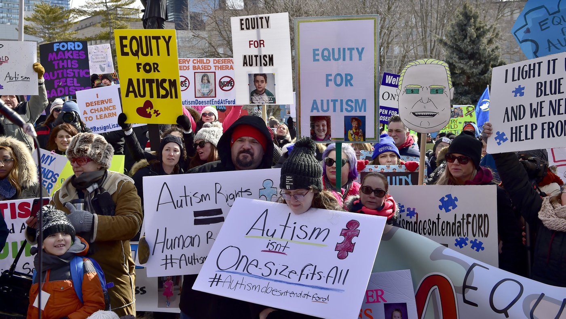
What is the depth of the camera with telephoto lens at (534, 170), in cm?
417.6
